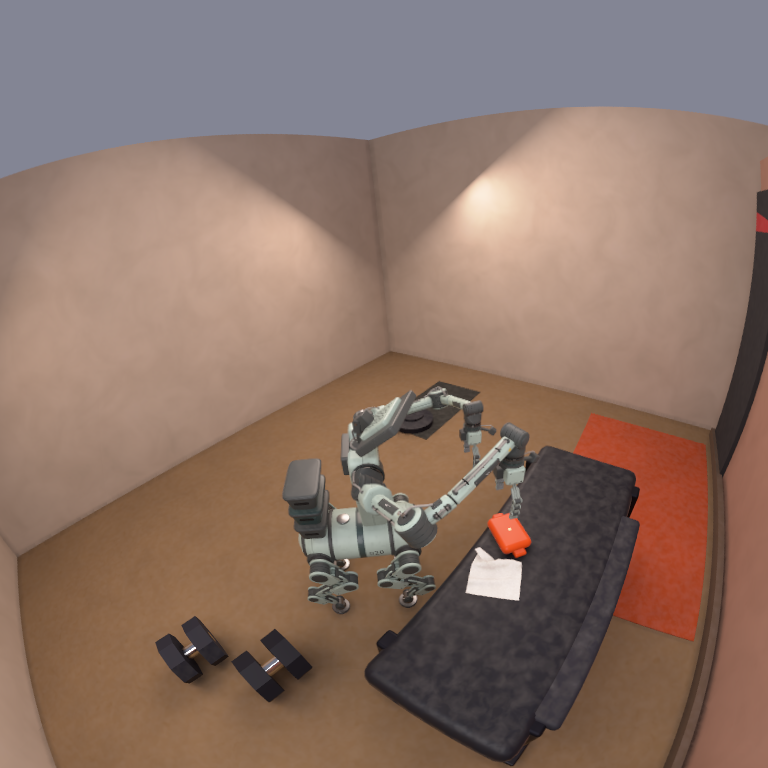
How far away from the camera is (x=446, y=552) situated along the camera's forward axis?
188.3 cm

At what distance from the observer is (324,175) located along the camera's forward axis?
130.06 inches

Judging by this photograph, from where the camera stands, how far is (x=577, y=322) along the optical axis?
2.997 m

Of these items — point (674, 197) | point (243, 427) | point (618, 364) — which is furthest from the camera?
point (243, 427)

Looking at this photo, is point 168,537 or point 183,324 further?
point 183,324

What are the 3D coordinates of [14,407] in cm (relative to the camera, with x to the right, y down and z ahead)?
(-266.3, 16.9, 164.5)

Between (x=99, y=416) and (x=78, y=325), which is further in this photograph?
(x=99, y=416)

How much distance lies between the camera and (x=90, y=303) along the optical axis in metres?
2.005

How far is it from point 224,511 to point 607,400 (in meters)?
3.459

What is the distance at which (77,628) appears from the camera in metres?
1.280

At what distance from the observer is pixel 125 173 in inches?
75.19

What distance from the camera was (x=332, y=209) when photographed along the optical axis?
3.506 m

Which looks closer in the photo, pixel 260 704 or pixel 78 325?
pixel 260 704

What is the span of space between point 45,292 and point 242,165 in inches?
76.31

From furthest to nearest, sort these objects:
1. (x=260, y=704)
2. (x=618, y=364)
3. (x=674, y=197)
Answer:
1. (x=618, y=364)
2. (x=674, y=197)
3. (x=260, y=704)

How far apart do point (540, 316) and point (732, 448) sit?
2.118 meters

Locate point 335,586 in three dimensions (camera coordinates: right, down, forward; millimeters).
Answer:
(-218, 912, 1454)

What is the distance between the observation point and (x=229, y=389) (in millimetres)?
3123

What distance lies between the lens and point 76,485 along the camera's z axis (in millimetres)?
2108

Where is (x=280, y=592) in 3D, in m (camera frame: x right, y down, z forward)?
(-0.565, 1.138, 1.706)

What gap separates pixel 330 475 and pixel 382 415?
154.9 cm

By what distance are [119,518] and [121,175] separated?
263.3cm

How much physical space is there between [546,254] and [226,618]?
143.30 inches
